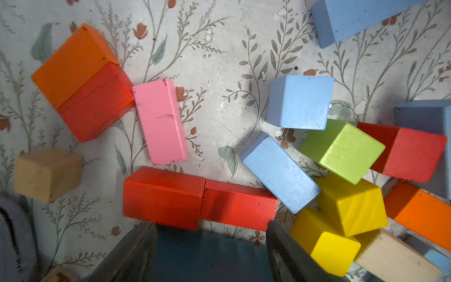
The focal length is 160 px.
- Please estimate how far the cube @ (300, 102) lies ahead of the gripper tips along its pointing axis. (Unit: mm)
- About 35mm.
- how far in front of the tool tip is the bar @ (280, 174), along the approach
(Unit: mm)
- About 30mm.
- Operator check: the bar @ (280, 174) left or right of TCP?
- Right.
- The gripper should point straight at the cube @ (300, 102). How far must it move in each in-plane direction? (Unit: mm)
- Right by 53mm, then up by 63mm.
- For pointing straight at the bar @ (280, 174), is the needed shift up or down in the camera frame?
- Up.
